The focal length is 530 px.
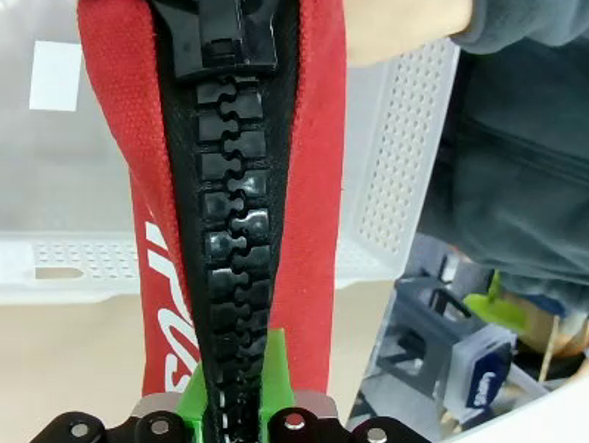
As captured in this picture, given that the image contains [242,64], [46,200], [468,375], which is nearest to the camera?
[242,64]

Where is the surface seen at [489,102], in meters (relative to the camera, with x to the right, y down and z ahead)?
(0.231, -0.137, 0.593)

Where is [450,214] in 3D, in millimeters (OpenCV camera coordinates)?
(202, -8, 670)

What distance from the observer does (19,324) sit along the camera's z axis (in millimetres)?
403

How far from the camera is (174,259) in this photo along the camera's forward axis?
107 mm

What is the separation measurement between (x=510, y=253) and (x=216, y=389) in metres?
0.555

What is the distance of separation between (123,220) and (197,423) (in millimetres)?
336

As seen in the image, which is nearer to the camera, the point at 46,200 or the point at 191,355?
the point at 191,355

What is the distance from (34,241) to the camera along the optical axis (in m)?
0.381

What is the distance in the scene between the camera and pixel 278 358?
127 mm

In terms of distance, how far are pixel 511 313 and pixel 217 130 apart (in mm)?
2372

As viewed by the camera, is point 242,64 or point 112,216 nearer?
point 242,64

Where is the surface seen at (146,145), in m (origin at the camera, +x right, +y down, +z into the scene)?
(-0.029, -0.015, 0.101)

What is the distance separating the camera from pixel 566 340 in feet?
6.234

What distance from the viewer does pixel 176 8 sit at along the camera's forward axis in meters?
0.097

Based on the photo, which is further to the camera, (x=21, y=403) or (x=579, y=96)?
(x=579, y=96)

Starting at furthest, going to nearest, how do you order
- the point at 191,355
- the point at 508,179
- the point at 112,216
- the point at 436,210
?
the point at 436,210, the point at 508,179, the point at 112,216, the point at 191,355

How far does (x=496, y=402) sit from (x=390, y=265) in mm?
1504

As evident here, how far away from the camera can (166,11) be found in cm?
9.7

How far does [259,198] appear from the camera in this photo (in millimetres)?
102

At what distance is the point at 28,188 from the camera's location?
370 millimetres

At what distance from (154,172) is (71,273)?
0.291 meters

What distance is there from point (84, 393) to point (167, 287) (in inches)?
15.29
